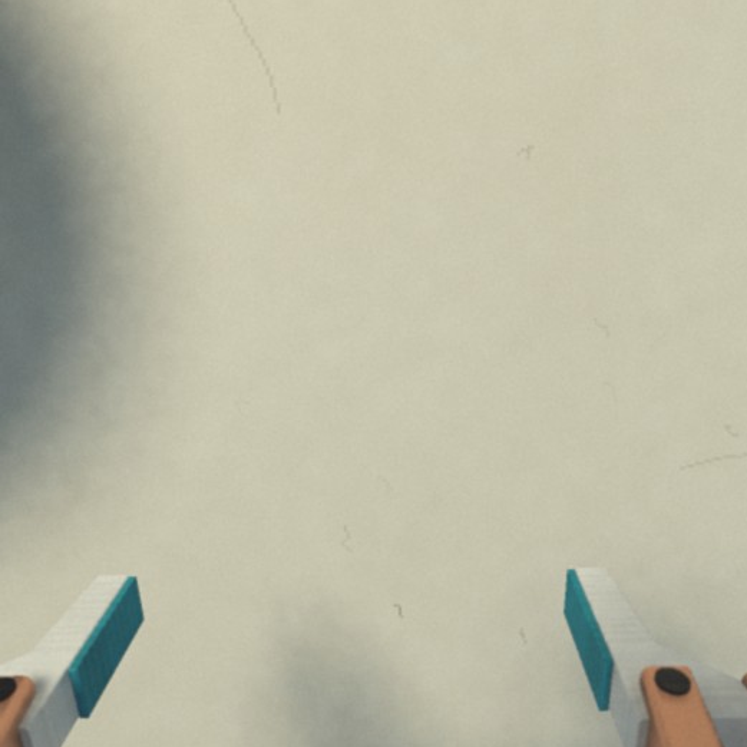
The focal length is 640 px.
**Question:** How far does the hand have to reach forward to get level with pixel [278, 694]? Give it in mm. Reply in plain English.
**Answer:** Approx. 54 millimetres.

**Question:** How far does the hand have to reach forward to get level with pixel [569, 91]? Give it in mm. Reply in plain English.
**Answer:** Approx. 62 millimetres.

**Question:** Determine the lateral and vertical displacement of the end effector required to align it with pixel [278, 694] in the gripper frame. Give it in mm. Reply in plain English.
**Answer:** Just 28 millimetres to the left and 77 millimetres down.

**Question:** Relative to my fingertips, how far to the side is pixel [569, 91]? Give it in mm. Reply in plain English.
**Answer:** Approximately 47 millimetres to the right.

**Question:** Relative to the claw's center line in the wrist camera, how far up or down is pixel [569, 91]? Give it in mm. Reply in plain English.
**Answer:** A correction of 88 millimetres up.

